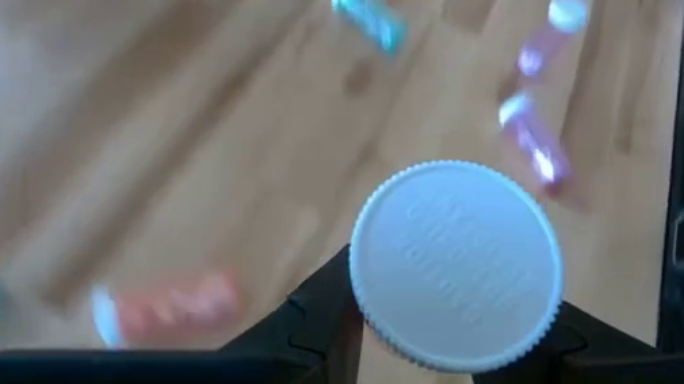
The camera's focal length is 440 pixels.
deeper of the spot at pixel (304, 187) and the bottle at (457, 285): The spot at pixel (304, 187)
the spot at pixel (210, 104) camera distance: 292 millimetres
the spot at pixel (673, 100) ↔ the spot at pixel (304, 187) distance: 333 millimetres
depth reading for the spot at pixel (392, 207): 66 millimetres
range to the spot at pixel (324, 249): 258 millimetres
the spot at pixel (673, 100) distance to camera: 358 millimetres
